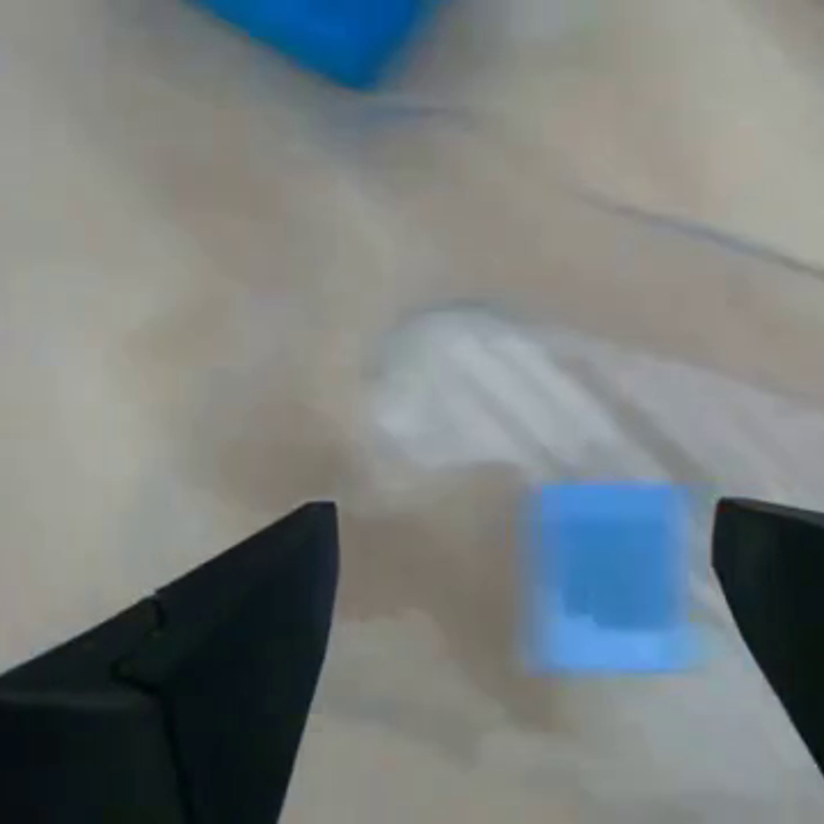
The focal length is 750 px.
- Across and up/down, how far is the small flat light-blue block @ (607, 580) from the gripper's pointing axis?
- right: 1.3in; down: 2.9in
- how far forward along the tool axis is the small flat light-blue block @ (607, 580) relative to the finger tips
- 4.0in
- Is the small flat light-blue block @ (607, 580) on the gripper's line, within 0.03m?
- nope
